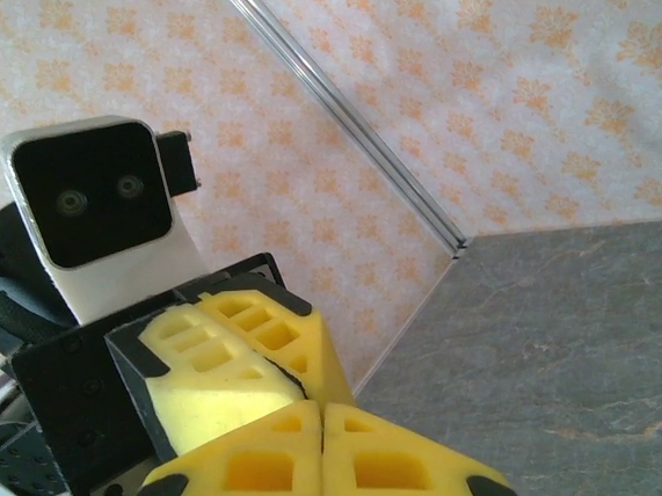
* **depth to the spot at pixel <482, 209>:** 33.0 inches
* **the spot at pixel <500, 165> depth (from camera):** 28.3 inches
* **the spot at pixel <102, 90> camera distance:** 28.7 inches
